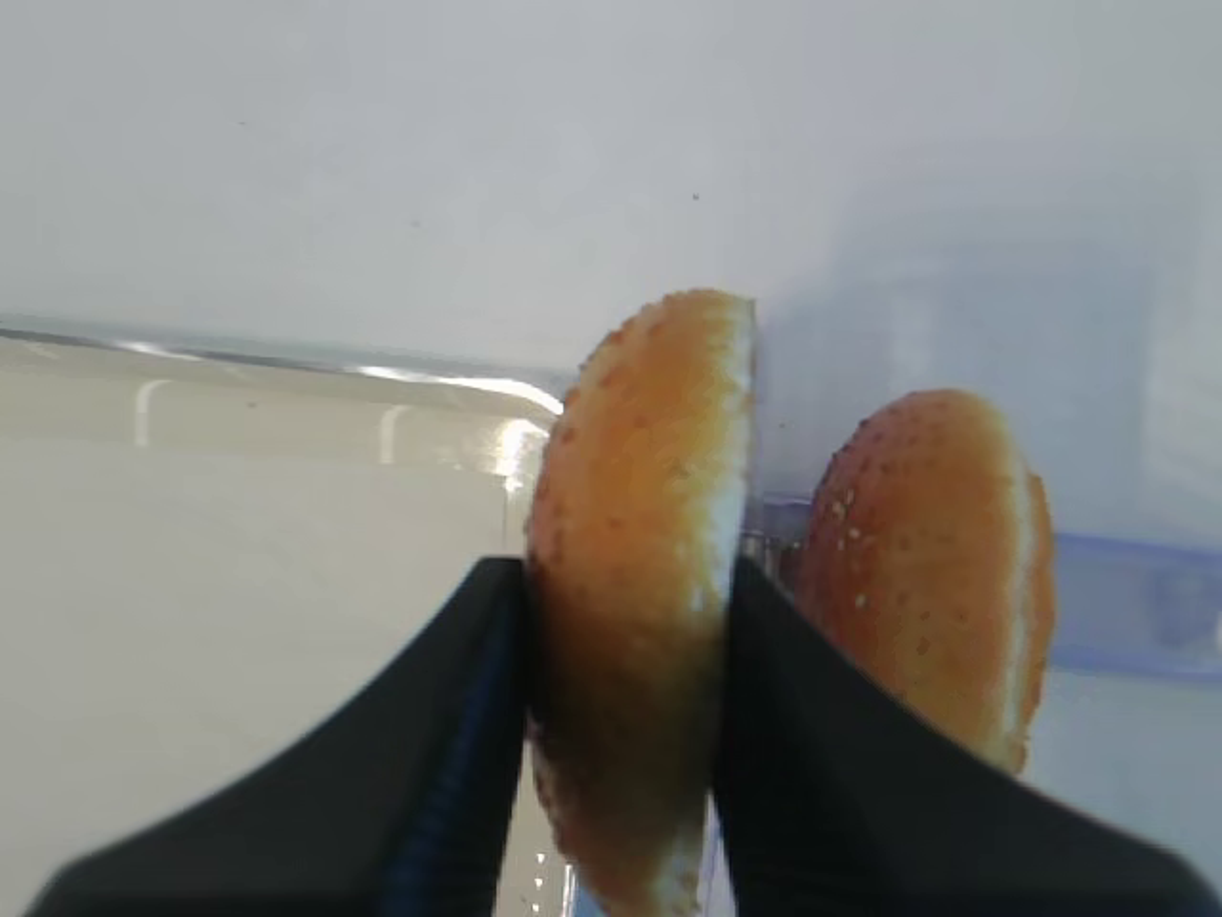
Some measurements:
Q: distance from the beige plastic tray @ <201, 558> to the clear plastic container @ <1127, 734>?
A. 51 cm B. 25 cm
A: B
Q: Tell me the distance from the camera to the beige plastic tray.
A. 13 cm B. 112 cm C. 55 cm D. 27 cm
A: D
